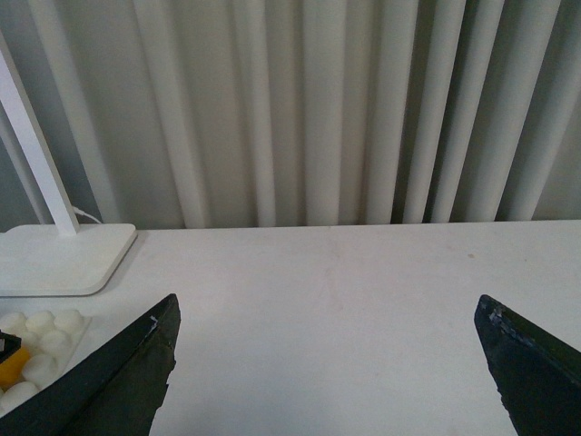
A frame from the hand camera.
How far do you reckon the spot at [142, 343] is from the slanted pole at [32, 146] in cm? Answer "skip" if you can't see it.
~52.1 cm
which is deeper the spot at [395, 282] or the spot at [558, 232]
the spot at [558, 232]
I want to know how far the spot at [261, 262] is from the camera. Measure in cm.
~52.6 cm
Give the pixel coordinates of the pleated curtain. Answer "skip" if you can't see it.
[318, 109]
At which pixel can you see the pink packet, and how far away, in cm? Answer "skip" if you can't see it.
skip
